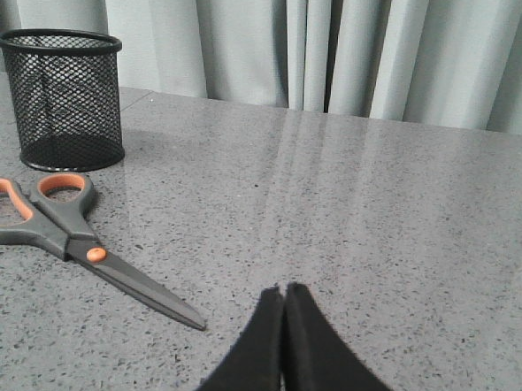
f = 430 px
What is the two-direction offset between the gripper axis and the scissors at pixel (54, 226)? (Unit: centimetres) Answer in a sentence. The alignment correction needed for the scissors at pixel (54, 226) in the gripper's own frame is 13.9 centimeters left and 3.6 centimeters down.
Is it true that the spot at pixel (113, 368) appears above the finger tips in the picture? No.
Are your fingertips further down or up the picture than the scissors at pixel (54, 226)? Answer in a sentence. The fingertips are further down in the picture.
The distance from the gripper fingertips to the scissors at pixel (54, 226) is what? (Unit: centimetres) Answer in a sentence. The fingertips are 20.4 centimeters from the scissors at pixel (54, 226).
